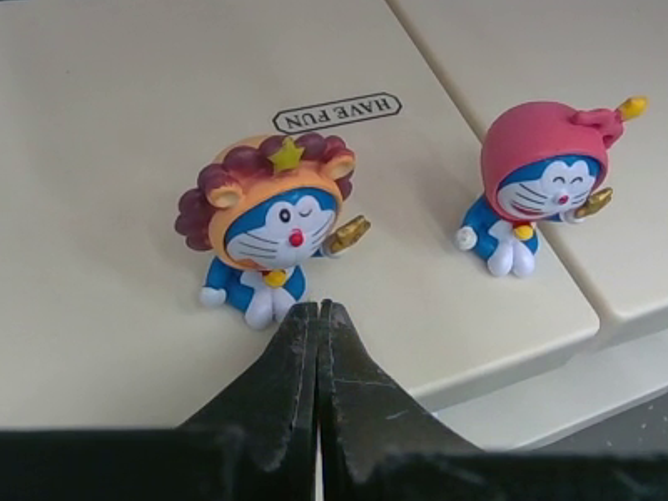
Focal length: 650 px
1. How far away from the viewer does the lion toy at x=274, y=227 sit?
5.1 inches
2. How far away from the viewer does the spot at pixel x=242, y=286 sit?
5.9 inches
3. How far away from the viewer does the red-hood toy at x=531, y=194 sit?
6.0 inches
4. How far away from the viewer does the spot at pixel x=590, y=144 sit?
5.8 inches
